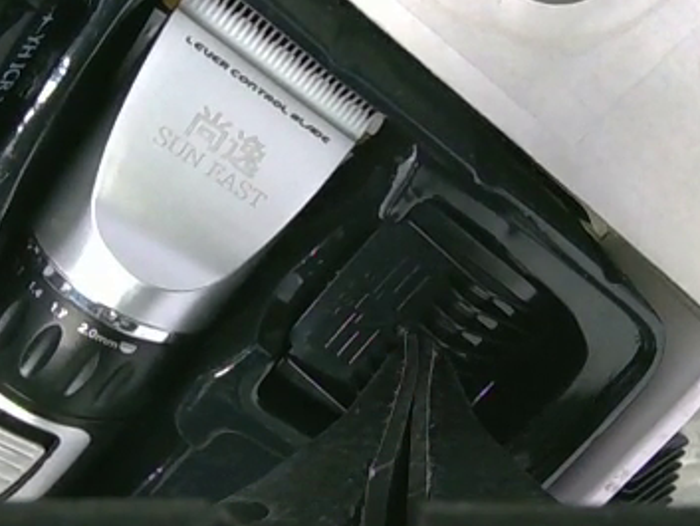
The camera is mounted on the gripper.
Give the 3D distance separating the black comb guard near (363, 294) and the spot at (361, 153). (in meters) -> 0.027 metres
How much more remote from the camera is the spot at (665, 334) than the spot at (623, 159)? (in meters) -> 0.025 metres
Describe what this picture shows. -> A silver and black hair clipper lies in a glossy black tray beside a black comb attachment, with the dark pointed jaws of a gripper reaching toward the attachment.
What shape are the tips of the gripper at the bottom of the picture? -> They are long and taper to narrow points that sit side by side.
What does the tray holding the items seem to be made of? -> It seems to be made of shiny black molded plastic.
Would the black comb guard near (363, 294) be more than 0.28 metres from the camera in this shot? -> No
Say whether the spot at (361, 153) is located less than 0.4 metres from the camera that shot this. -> Yes
